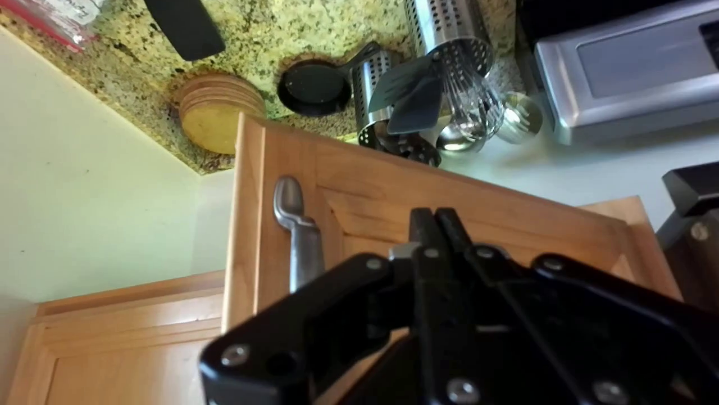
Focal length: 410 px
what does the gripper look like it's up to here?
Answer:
It seems to be opening or closing a cabinet door.
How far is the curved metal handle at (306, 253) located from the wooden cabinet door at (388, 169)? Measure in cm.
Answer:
around 9.9 cm
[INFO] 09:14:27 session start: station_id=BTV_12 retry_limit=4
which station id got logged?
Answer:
BTV_12
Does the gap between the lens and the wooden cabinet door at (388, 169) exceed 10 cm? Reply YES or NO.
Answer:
YES
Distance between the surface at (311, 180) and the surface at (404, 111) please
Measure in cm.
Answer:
around 45.3 cm
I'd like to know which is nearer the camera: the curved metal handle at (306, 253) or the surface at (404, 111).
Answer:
the curved metal handle at (306, 253)
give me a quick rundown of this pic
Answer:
A black gripper is in front of light wood cabinetry in a kitchen, with metal utensil holders and a speckled stone counter behind.
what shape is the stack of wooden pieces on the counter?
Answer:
The stack is round, like a short cylinder.
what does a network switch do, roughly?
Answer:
Forwards data between devices on a local network
